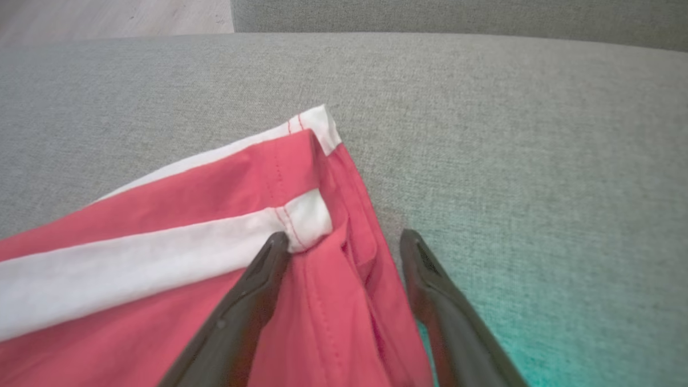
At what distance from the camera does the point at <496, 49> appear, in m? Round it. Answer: Around 0.14 m.
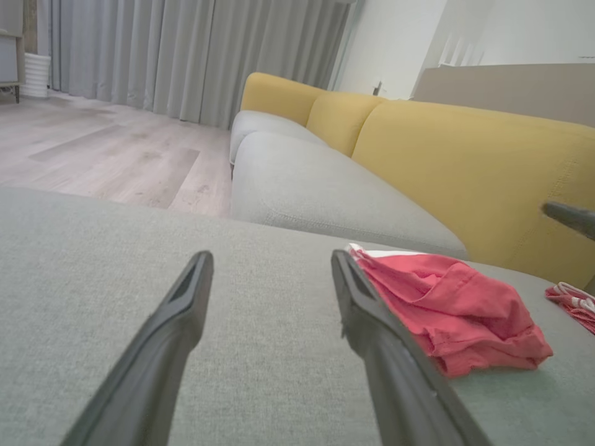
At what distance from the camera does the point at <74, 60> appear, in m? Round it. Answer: Around 2.97 m.
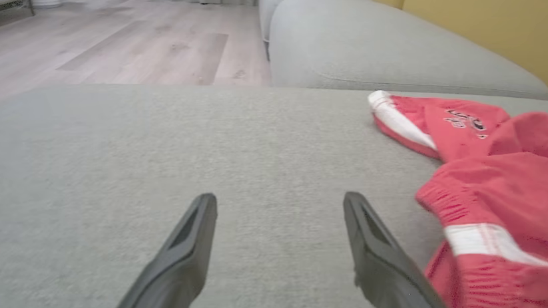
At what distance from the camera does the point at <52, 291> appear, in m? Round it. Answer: Around 0.16 m.
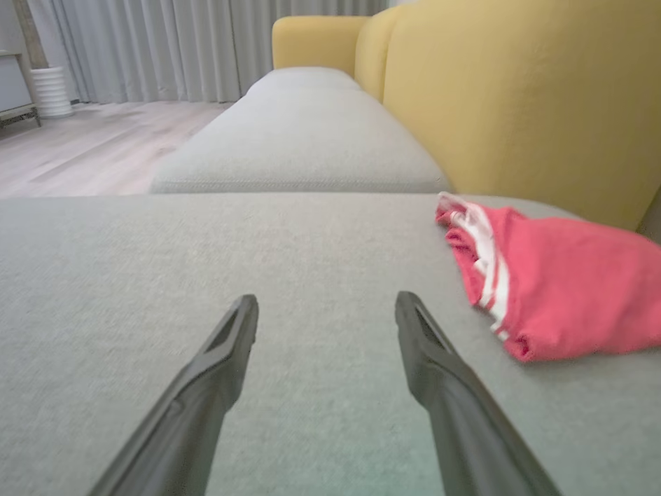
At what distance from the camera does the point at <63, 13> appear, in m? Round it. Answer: Around 3.06 m.
